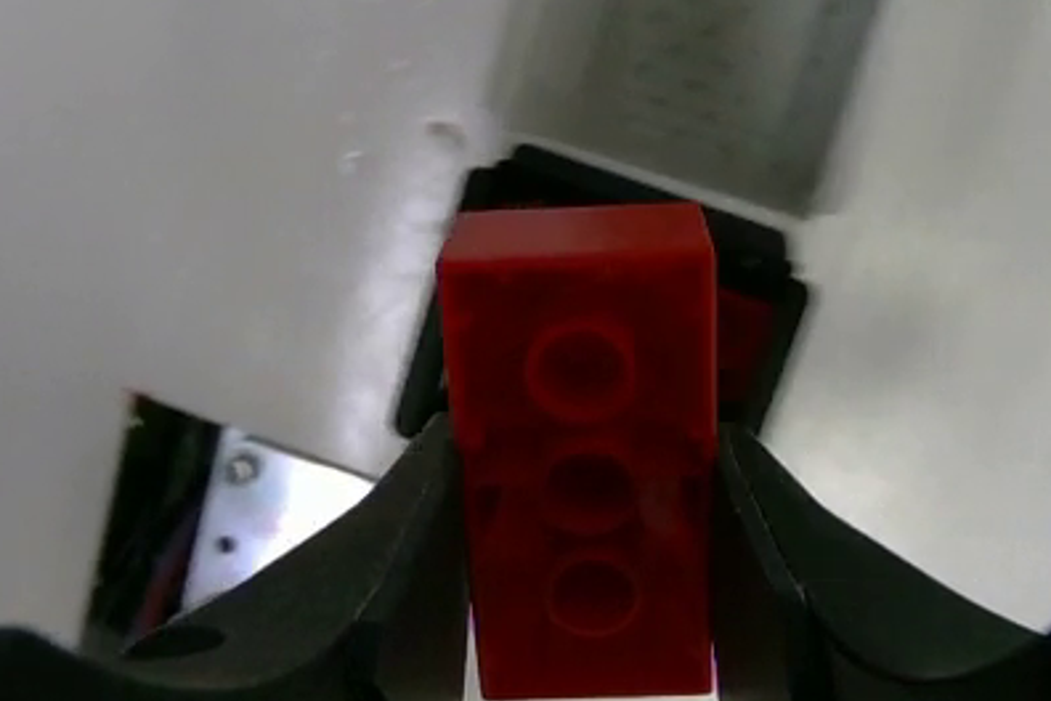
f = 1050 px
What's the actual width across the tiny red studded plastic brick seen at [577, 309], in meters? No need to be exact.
Approximately 0.03 m.

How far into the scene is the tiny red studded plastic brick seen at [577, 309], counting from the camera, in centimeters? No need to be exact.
Approximately 12 cm.

